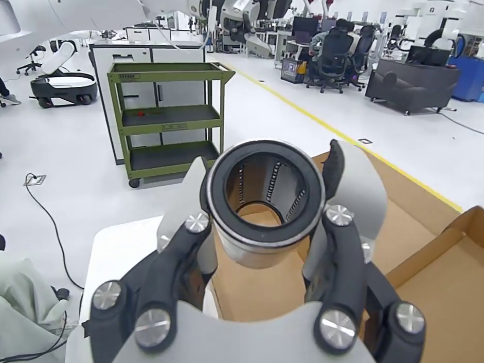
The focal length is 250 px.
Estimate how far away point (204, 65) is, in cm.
163.0
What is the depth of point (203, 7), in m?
0.423
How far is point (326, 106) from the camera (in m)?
3.196
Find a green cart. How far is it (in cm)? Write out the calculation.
Pixel: (169, 159)
Endpoints: (171, 63), (171, 174)
Size in pixels = 174 - 63 = 111 px
Actual size ≈ 71.0 cm
Distance from the camera = focal length × actual size / size in pixels = 250 × 71.0 / 111 = 159.9 cm
